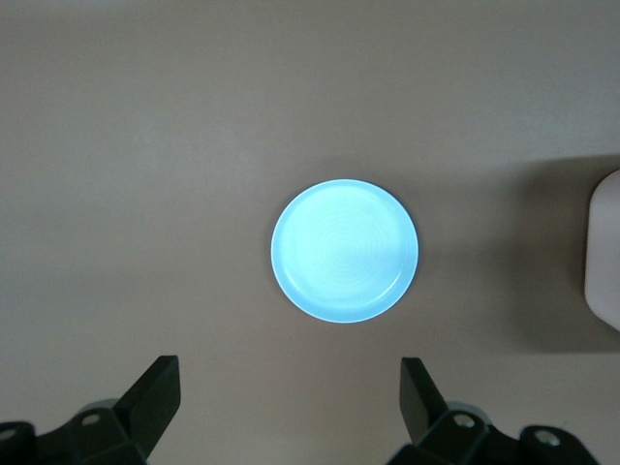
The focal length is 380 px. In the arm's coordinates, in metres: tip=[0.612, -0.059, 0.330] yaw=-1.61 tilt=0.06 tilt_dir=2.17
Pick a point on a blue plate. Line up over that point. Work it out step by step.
Blue plate: pixel (345, 237)
Going straight down, the gripper lands at: (318, 251)
Error right in the image ≈ 0.035 m
Error up in the image ≈ 0.018 m
Image right, in the arm's axes = (cos(yaw), sin(yaw)) = (cos(-1.61), sin(-1.61)) = (-0.039, -0.999)
Image up, in the arm's axes = (-sin(yaw), cos(yaw)) = (0.999, -0.039)
Move = error right × image right + error up × image up = 0.035 × (-0.039, -0.999) + 0.018 × (0.999, -0.039) = (0.017, -0.036) m
Target = tip + move = (0.612, -0.059) + (0.017, -0.036) = (0.629, -0.095) m
Length of the move = √(0.017² + (-0.036)²) = 0.040 m
Lined up already (within 0.02 m)? 0.040 ≥ 0.02, so no
